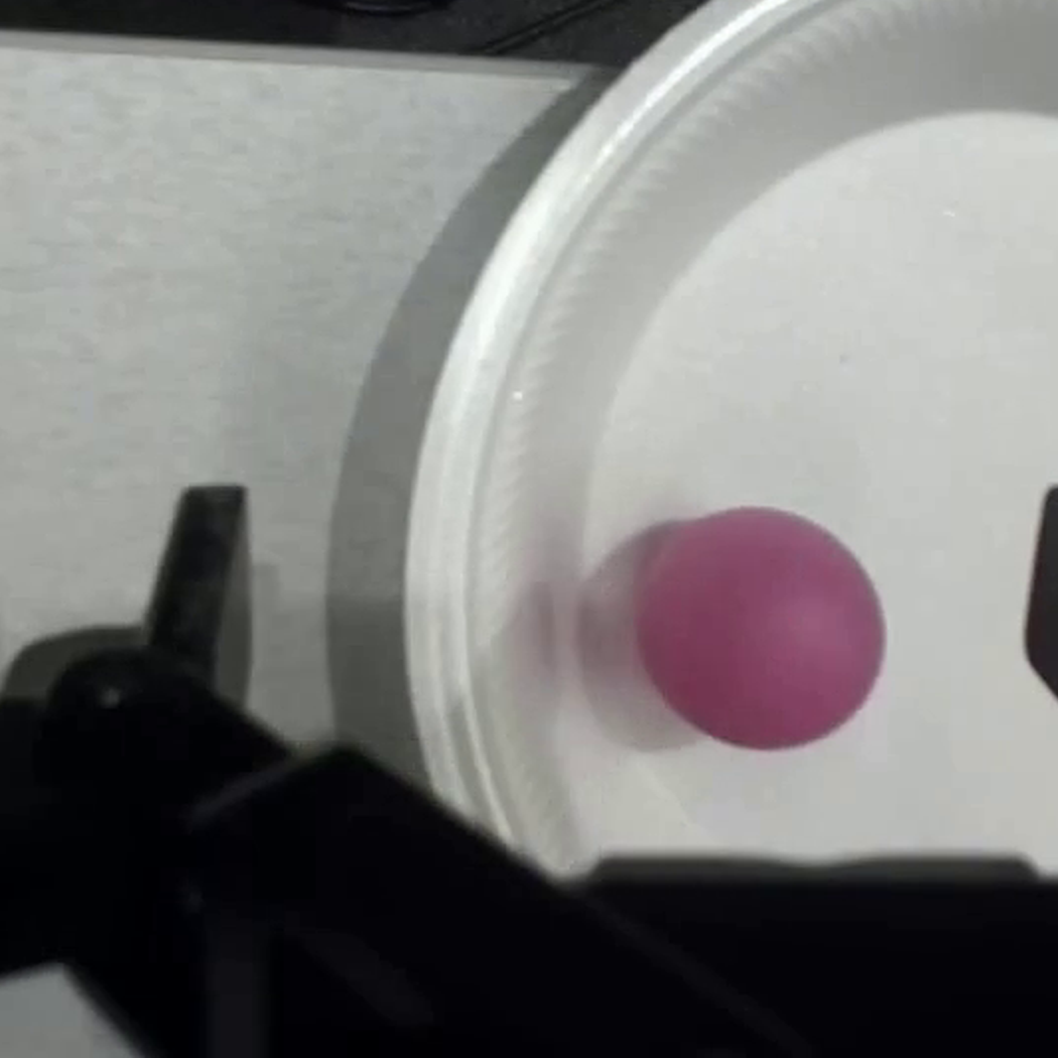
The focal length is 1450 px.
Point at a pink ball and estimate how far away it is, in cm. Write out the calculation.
Position in the image: (761, 628)
Edge pixels: (634, 629), (884, 629)
Apparent span = 884 - 634 = 250 px
Real span ≈ 3.9 cm
Distance = focal length * real span / apparent span = 1450 * 3.9 / 250 = 22.6 cm
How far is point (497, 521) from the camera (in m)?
0.24
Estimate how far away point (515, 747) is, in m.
0.24
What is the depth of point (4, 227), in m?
0.23
